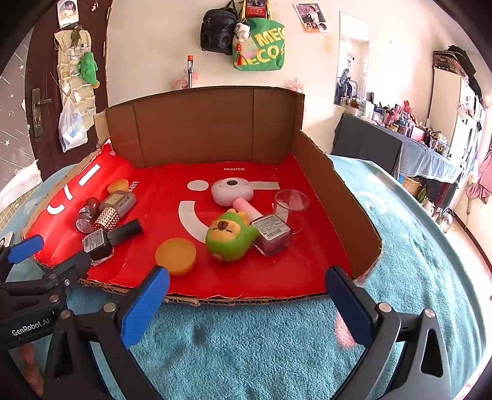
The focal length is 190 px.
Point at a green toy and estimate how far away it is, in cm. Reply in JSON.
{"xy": [229, 236], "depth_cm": 15.3}
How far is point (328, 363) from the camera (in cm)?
9.7
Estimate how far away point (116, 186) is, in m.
0.239
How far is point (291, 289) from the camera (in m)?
0.148
